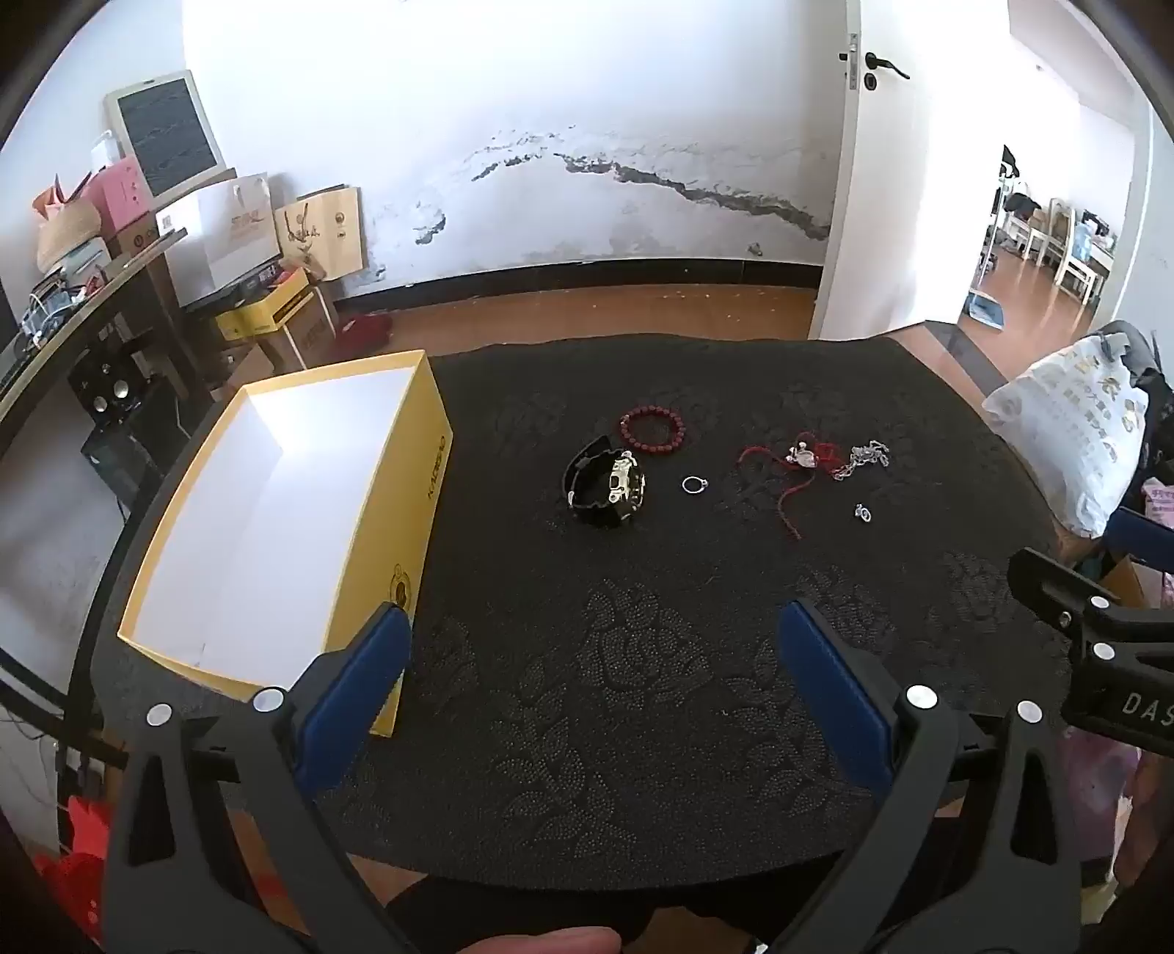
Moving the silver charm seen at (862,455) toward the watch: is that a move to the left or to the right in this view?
left
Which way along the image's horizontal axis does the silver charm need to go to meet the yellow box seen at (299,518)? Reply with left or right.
left
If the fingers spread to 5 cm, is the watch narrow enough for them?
no
